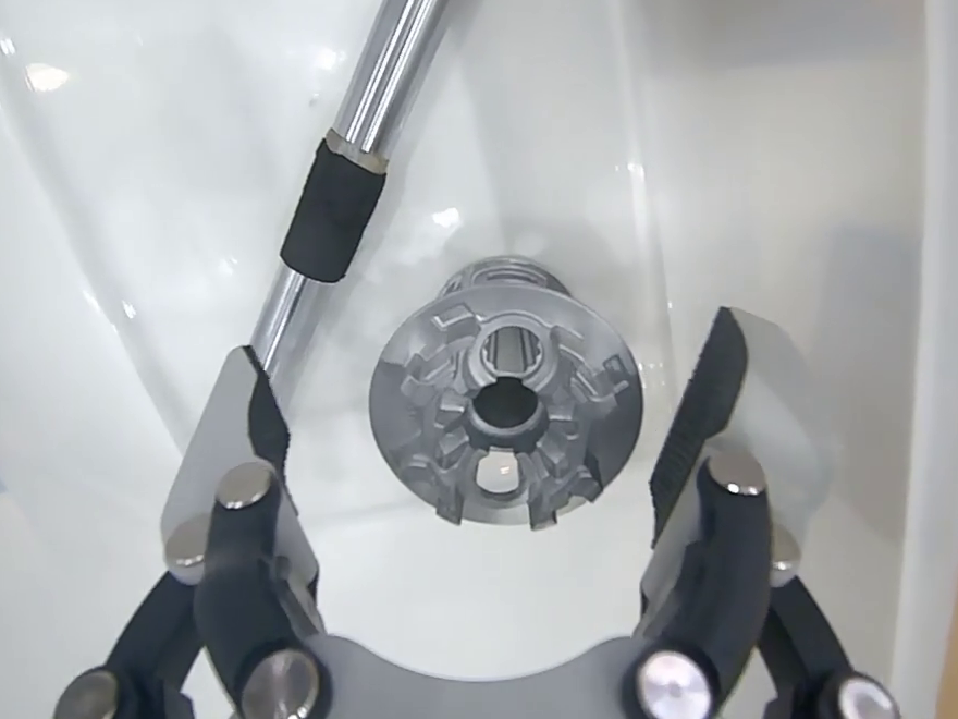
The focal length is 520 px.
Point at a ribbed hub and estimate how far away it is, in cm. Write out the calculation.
Location: (503, 419)
Edges: (408, 319), (603, 488)
Span in the image = sqrt((603 - 408)^2 + (488 - 319)^2) = 258 px
Actual span: about 5.7 cm
Distance from the camera = focal length * actual span / span in the image = 520 * 5.7 / 258 = 11.5 cm
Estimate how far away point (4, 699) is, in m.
0.26
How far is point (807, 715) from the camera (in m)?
0.07
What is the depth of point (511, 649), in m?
0.22
